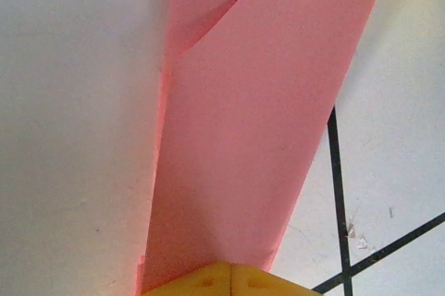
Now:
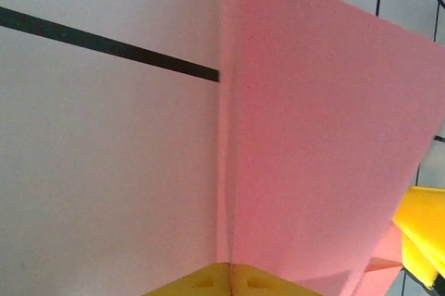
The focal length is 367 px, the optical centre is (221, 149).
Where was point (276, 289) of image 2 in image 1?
on the gripper
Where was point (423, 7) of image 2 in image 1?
out of view
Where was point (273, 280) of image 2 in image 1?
on the gripper
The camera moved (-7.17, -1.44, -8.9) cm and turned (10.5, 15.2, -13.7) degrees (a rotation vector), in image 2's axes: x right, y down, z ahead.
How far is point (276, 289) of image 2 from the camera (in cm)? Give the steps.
Same point in image 1: it moves with the camera, so can't triangulate
Estimated depth: about 7.6 cm
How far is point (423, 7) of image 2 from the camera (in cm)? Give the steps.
Same point in image 1: out of view, so can't triangulate
Estimated depth: about 24.7 cm
